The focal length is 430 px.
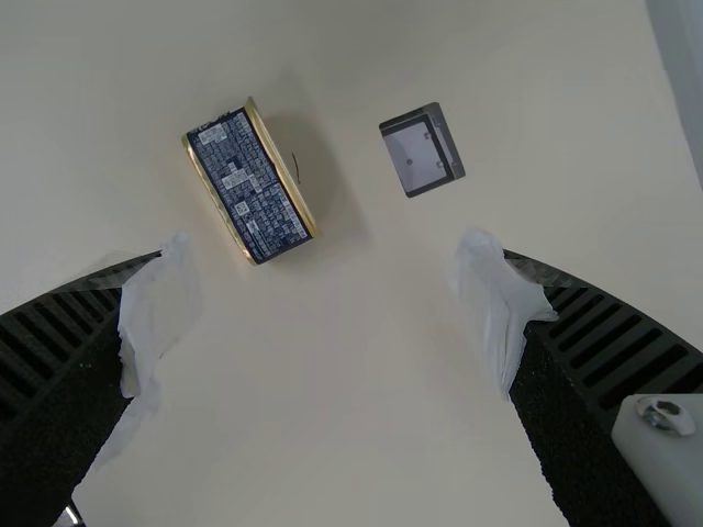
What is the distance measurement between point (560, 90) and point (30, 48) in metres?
0.388

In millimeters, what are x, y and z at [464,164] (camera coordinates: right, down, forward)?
(87, -77, 335)

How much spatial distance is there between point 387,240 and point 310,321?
0.276ft

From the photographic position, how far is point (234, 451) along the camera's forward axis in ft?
1.054

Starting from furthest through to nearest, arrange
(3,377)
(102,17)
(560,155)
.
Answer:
(560,155)
(102,17)
(3,377)

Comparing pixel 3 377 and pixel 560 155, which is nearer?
pixel 3 377

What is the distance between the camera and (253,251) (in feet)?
0.881

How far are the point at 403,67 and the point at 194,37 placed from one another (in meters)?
0.152

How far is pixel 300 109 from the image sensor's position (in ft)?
1.034

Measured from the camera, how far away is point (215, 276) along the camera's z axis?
1.023 feet

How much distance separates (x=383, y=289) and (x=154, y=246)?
17.0 cm

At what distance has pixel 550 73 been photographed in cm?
34.1

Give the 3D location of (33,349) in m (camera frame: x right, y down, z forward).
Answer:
(-0.057, 0.015, 0.076)

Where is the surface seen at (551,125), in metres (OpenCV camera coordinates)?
(0.160, -0.110, 0.343)

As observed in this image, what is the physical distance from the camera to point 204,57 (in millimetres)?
303

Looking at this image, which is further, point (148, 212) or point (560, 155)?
point (560, 155)

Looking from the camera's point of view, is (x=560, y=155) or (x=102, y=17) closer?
(x=102, y=17)

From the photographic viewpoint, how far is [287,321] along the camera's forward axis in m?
0.322

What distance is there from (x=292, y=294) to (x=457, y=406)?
0.159 meters

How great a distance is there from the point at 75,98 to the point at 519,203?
13.12 inches

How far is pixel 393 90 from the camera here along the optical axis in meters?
0.325

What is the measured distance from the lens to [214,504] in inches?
12.65

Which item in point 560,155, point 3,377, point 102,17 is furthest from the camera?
point 560,155
